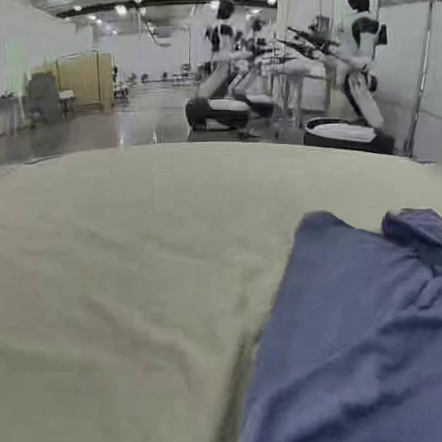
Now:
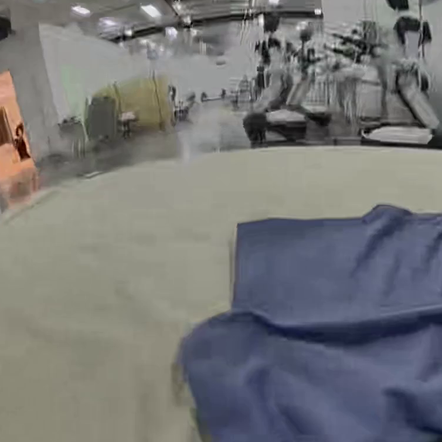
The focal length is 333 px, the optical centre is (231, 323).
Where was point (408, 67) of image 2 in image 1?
[359, 67]
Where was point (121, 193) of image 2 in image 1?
[70, 185]
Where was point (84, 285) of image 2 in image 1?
[48, 297]
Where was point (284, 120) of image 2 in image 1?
[226, 108]
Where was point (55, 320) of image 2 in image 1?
[23, 339]
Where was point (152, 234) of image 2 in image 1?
[114, 238]
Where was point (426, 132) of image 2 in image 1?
[369, 131]
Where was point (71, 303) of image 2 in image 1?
[37, 319]
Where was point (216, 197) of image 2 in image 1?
[175, 198]
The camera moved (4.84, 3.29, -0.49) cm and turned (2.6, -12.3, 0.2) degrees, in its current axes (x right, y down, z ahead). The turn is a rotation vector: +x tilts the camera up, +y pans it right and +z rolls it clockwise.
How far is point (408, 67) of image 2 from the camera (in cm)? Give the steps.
Same point in image 1: (359, 67)
Lens distortion: too large to triangulate
Depth ≈ 164.0 cm
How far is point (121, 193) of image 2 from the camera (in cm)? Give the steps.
Same point in image 1: (70, 185)
Lens distortion: too large to triangulate
Depth ≈ 69.2 cm
